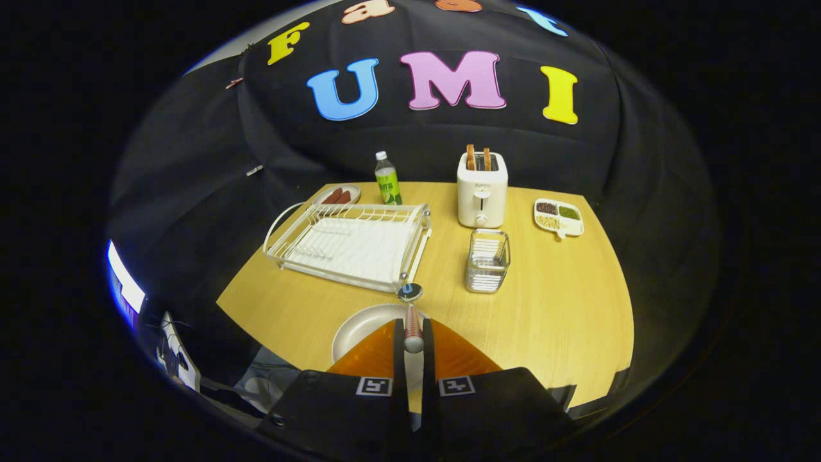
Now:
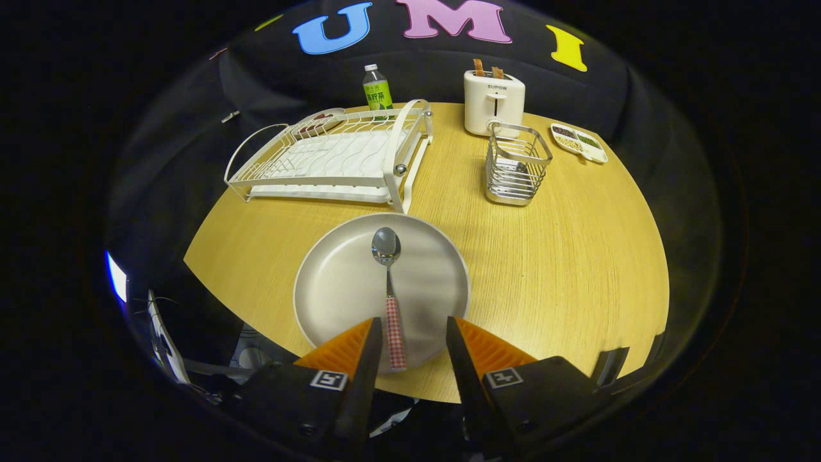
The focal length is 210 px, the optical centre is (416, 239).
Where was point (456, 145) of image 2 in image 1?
[450, 237]
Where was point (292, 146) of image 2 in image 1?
[316, 224]
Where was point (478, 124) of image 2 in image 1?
[468, 217]
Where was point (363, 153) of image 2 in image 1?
[377, 245]
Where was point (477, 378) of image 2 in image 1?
on the gripper
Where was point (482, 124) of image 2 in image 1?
[471, 217]
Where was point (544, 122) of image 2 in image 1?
[530, 198]
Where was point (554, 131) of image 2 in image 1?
[537, 209]
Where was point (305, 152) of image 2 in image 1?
[328, 233]
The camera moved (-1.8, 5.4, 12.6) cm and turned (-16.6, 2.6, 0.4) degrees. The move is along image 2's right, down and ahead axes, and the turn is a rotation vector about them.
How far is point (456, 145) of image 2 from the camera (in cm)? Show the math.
In image 1: (450, 237)
Lens distortion: too large to triangulate
Depth by eye ≈ 35.3 cm
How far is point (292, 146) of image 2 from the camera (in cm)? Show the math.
In image 1: (316, 224)
Lens distortion: too large to triangulate
Depth by eye ≈ 44.5 cm
